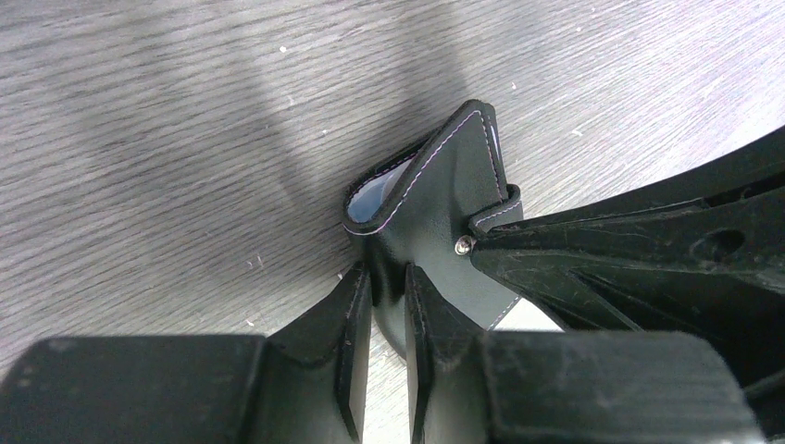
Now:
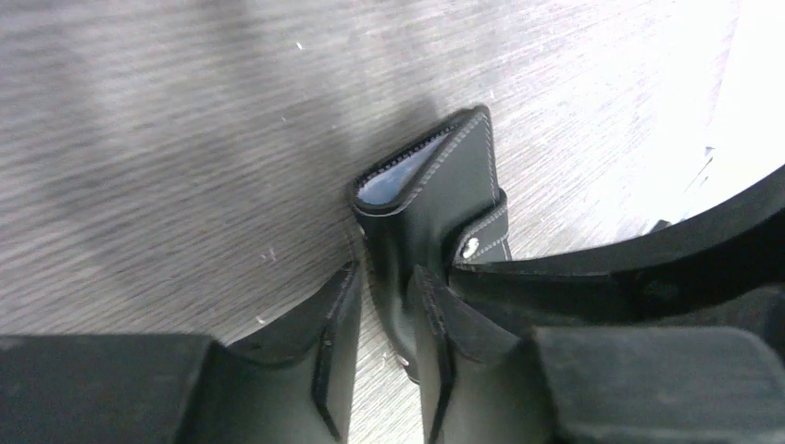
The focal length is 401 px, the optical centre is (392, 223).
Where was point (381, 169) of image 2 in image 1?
[378, 173]
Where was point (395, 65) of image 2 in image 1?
[395, 61]
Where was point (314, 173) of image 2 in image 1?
[303, 180]
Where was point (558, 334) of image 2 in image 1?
on the gripper
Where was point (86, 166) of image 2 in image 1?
[58, 184]
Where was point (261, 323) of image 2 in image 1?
[253, 325]
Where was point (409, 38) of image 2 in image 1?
[411, 30]
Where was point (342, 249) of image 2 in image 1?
[335, 254]
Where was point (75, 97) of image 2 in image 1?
[40, 118]
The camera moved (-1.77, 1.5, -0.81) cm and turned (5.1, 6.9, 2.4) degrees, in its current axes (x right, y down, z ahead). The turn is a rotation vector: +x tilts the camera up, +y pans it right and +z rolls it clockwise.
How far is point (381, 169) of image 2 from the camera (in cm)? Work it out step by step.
Same point in image 1: (378, 173)
Lens distortion: small
Corrected for the turn = (378, 173) rotated by (-5.1, -6.9, -2.4) degrees = (328, 210)
Parallax in x = 328 - 381 = -53 px
Pixels from centre = 328 - 392 = -64 px
Depth = (focal length * move right - pixels from centre * move ahead) / parallax = (401 * (-1.77) - (-64) * (-0.81)) / (-53) = (-709.77 - 51.84) / (-53) = -761.61 / (-53) = 14.4 cm
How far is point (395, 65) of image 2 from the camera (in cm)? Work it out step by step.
Same point in image 1: (395, 61)
Lens distortion: small
Corrected for the turn = (395, 61) rotated by (-5.1, -6.9, -2.4) degrees = (341, 101)
Parallax in x = 341 - 395 = -54 px
Pixels from centre = 341 - 392 = -51 px
Depth = (focal length * move right - pixels from centre * move ahead) / parallax = (401 * (-1.77) - (-51) * (-0.81)) / (-54) = (-709.77 - 41.31) / (-54) = -751.08 / (-54) = 13.9 cm
